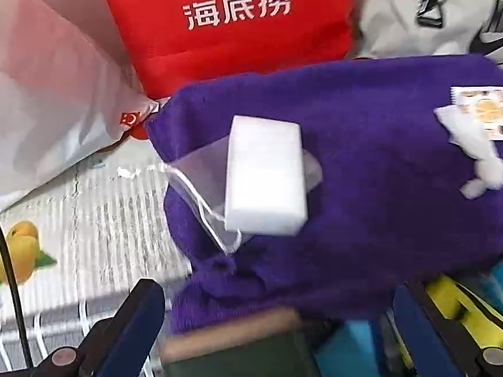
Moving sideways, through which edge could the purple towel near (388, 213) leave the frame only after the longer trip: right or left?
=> left
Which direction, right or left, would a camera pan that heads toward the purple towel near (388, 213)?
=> right
